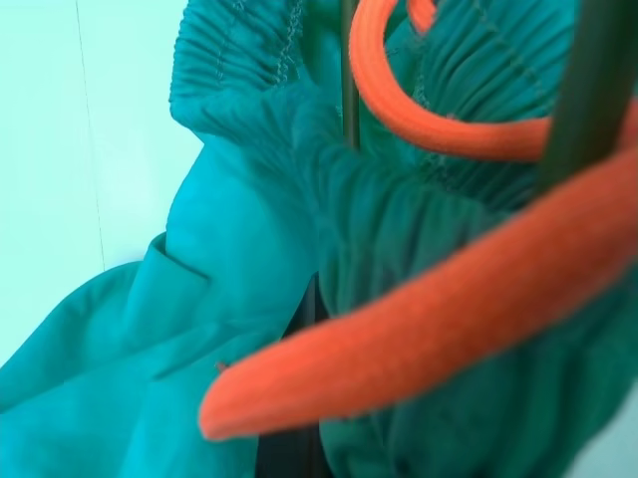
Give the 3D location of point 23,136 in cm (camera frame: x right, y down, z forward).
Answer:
(-18.1, -6.4, 24.3)

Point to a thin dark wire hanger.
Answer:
(349, 95)

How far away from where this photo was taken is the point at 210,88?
0.099 meters

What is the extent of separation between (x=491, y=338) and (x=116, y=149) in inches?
8.36

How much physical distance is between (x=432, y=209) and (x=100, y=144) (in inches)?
8.10

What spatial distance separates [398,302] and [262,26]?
0.267 ft

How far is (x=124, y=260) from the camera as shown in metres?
0.200

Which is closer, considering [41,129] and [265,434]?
[265,434]

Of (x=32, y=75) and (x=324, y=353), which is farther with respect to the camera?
(x=32, y=75)

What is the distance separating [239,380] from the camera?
0.065m

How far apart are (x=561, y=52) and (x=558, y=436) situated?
7.1 cm

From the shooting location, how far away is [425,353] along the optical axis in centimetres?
5.7

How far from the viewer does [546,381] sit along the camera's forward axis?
0.066 m

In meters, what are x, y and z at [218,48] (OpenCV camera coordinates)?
(-0.024, -0.048, 0.099)

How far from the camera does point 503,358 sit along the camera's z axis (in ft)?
0.203

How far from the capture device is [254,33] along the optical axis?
0.333 ft

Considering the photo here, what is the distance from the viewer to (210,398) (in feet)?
0.223

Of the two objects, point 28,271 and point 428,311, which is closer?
point 428,311
